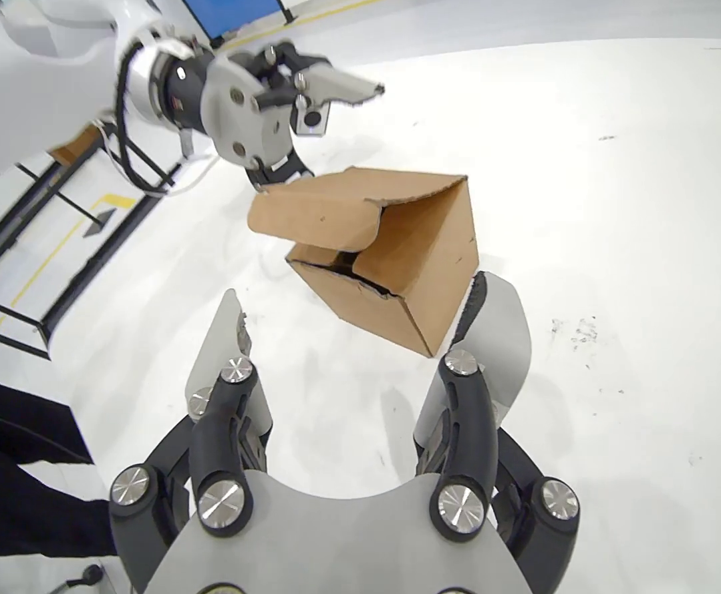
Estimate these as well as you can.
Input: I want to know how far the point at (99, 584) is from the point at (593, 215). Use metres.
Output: 1.606 m
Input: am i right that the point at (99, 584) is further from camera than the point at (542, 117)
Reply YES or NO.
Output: YES
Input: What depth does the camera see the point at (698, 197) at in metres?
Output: 0.192 m
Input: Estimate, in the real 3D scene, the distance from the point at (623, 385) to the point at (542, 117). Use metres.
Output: 0.237 m
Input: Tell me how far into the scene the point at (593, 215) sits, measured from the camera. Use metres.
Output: 0.217 m
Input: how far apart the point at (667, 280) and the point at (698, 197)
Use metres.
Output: 0.069 m
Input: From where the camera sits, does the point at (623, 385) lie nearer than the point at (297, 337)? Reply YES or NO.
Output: YES
